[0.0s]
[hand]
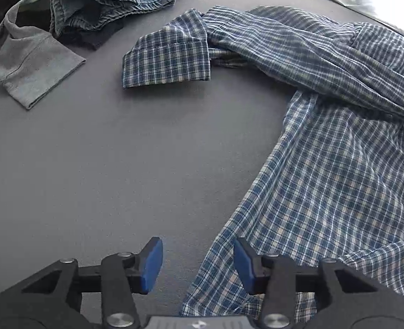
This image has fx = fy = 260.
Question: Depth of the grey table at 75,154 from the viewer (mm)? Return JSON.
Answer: {"value_mm": 231}

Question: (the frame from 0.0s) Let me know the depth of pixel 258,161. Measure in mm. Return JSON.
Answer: {"value_mm": 240}

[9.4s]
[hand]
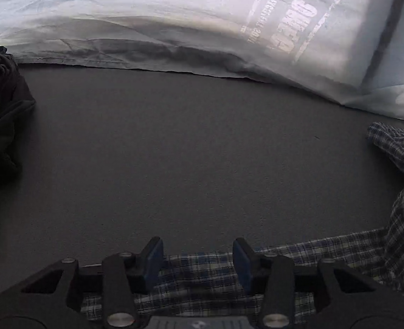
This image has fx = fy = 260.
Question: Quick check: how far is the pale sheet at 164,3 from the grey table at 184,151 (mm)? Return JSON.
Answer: {"value_mm": 209}

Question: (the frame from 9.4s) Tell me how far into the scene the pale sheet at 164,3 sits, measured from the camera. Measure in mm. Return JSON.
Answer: {"value_mm": 296}

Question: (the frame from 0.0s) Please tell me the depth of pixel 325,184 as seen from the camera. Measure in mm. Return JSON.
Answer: {"value_mm": 232}

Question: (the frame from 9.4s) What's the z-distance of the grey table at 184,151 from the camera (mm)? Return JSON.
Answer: {"value_mm": 245}

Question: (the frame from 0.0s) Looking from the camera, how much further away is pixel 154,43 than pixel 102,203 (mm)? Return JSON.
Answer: {"value_mm": 53}

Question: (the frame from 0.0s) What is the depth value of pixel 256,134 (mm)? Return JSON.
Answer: {"value_mm": 256}

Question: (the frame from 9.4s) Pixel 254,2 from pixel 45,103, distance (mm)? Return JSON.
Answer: {"value_mm": 293}

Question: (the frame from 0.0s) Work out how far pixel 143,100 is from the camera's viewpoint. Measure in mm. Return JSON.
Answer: {"value_mm": 267}

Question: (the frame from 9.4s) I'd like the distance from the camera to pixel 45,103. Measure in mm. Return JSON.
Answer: {"value_mm": 298}

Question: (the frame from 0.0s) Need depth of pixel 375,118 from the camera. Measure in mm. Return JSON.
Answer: {"value_mm": 263}

